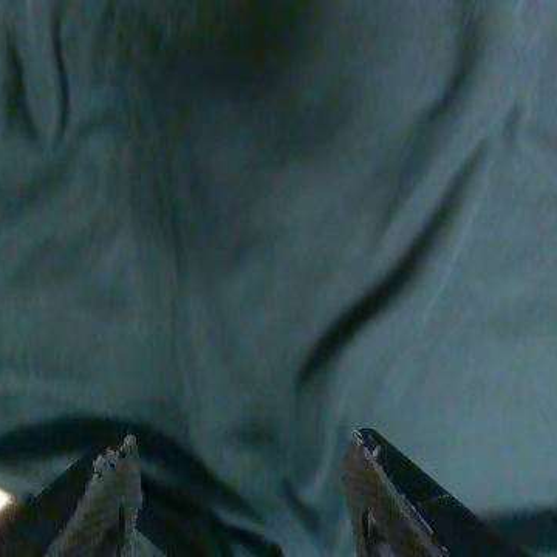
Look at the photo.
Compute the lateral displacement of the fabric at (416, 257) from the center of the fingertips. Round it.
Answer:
7 centimetres to the right.
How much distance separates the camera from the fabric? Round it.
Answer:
Approximately 21 centimetres.
